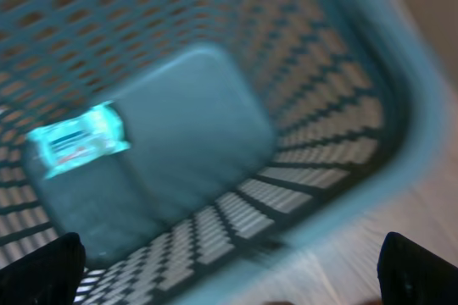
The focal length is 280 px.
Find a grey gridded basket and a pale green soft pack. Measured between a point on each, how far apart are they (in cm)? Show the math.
Grey gridded basket: at (274, 93), depth ≈ 39.3 cm
Pale green soft pack: at (83, 138), depth ≈ 39.6 cm
Gap in the image plane ≈ 28.2 cm
Depth gap = 39.6 - 39.3 = 0.3 cm
Distance = sqrt(gap in the image plane^2 + depth gap^2) = sqrt(28.2^2 + 0.3^2) = 28.2 cm
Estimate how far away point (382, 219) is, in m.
0.460
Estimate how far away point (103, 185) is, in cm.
41.4
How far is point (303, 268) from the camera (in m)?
0.446
